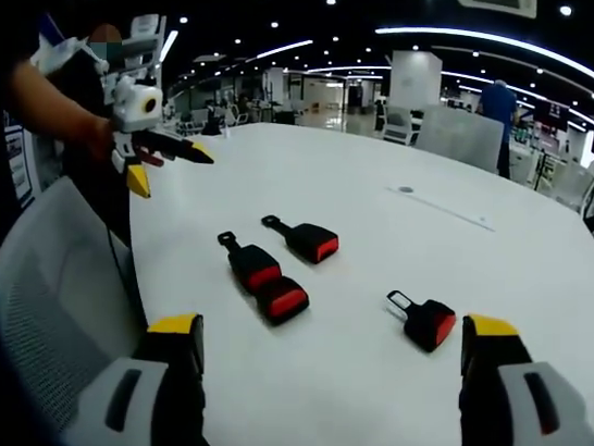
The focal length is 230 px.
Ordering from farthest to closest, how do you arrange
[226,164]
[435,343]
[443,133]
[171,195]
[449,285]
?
[443,133]
[226,164]
[171,195]
[449,285]
[435,343]

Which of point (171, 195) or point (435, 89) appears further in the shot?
point (435, 89)

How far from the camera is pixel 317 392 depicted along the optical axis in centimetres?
16.6

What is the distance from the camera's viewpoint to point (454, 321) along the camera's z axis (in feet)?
0.610

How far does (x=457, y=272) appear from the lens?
10.99 inches

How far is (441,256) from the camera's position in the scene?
31.5 centimetres

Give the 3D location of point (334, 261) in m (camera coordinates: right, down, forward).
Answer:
(0.053, 0.055, 0.323)

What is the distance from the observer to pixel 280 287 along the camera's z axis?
244 mm

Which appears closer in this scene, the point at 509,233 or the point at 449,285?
the point at 449,285

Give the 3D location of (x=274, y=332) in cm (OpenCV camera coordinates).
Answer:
(-2.6, 11.6, 22.6)

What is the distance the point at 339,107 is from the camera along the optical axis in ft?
18.970

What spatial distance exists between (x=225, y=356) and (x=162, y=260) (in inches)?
8.10

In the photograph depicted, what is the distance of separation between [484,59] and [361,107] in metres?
3.602

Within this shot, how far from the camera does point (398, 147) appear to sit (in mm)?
1001

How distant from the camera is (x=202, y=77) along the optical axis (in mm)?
5239

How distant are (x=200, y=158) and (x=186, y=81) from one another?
698.7 cm

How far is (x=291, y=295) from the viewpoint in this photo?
237mm

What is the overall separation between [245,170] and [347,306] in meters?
0.552

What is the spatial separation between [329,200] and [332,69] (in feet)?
21.590

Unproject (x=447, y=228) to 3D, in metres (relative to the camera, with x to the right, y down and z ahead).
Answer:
(0.293, 0.013, 0.381)

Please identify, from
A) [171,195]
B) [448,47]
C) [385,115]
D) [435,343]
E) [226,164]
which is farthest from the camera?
[448,47]

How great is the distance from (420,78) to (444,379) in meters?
5.261

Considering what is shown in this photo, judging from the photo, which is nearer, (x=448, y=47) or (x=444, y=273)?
(x=444, y=273)
